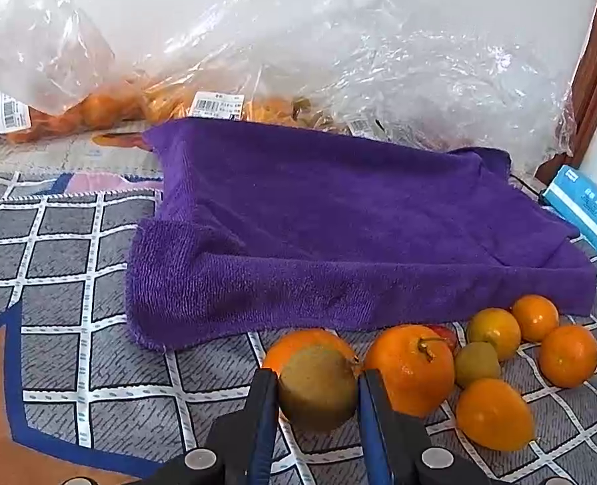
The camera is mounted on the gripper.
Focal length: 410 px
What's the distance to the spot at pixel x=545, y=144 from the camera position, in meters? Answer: 0.55
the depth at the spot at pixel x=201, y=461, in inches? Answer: 3
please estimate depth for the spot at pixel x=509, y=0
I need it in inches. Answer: 20
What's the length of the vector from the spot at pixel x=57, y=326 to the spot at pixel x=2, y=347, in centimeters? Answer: 3
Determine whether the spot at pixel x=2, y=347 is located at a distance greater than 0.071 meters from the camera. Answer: Yes.
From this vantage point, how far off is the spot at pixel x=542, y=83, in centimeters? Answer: 52
